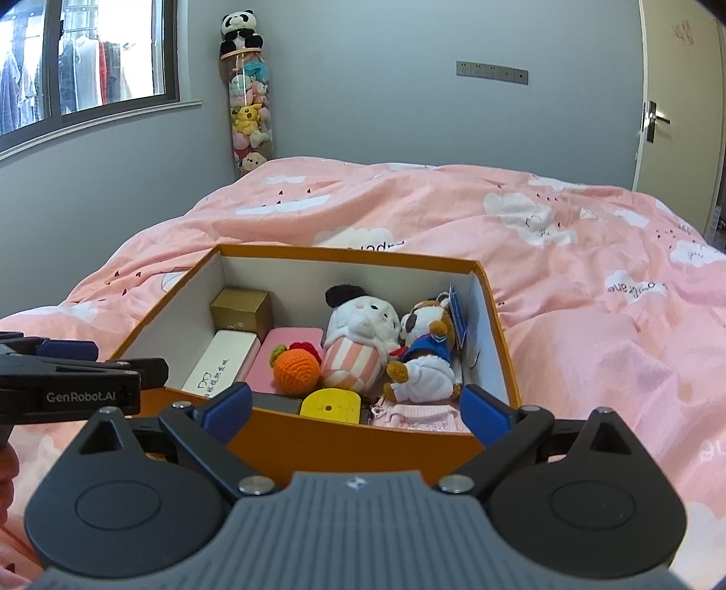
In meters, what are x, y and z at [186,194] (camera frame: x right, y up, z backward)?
(-0.959, 0.615, -1.622)

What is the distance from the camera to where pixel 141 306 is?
38.8 cm

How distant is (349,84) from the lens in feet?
5.578

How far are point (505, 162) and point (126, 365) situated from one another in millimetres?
2012

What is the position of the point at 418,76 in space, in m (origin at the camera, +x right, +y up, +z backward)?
(0.325, 1.301, -1.584)

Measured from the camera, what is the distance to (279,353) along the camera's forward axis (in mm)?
302

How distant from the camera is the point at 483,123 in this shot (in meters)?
1.625

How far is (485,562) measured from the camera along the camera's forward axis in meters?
0.036

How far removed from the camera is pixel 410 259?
0.342 meters

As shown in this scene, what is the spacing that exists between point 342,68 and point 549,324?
1983 millimetres

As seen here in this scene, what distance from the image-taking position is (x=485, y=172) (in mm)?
974

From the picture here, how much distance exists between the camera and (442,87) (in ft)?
5.196

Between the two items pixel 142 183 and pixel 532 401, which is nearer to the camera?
pixel 532 401

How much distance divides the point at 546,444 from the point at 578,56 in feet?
7.106

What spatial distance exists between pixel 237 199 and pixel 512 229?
0.662m

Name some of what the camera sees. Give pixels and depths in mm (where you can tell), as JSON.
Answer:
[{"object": "open orange box", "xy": [344, 252], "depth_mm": 348}, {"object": "sailor-dressed plush", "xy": [426, 349], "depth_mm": 288}, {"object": "rumpled pink duvet", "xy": [590, 295], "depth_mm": 472}, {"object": "white plush", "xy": [358, 327], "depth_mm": 309}, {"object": "window", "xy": [91, 68]}, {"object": "white glasses case", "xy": [220, 365]}]

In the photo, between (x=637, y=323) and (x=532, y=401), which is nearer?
(x=532, y=401)
